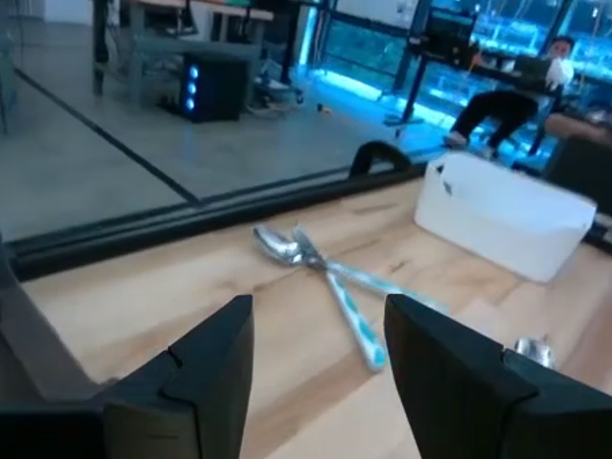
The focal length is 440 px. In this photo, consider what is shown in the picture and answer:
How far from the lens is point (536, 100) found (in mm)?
3600

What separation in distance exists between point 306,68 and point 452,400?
5604 mm

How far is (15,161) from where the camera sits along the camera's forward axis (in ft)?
7.15

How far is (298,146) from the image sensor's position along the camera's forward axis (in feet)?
11.02

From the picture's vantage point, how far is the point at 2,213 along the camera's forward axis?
177.2cm

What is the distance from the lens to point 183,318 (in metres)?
0.34

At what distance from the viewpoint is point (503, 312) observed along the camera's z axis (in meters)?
0.46

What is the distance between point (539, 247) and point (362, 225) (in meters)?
0.20

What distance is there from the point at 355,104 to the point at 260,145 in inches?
75.97

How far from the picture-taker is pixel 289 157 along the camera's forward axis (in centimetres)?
311.1

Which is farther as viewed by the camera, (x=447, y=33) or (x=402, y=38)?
(x=402, y=38)

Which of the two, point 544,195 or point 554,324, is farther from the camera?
point 544,195

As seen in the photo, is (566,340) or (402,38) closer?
(566,340)

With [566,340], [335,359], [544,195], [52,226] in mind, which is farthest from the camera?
[52,226]

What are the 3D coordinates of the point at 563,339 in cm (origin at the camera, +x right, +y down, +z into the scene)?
(25.3, 10.8, 44.2)

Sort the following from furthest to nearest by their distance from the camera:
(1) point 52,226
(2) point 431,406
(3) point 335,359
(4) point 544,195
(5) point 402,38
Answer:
(5) point 402,38, (1) point 52,226, (4) point 544,195, (3) point 335,359, (2) point 431,406

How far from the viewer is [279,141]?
336.4 cm

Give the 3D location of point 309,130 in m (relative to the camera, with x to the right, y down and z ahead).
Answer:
(0.022, -0.839, 3.763)

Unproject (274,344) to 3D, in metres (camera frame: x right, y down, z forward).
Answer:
(-0.025, 0.090, 0.340)

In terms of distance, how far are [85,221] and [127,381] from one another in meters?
2.02

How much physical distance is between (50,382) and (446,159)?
0.57 metres

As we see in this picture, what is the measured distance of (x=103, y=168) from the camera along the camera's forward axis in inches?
91.85

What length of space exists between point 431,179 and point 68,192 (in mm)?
1963
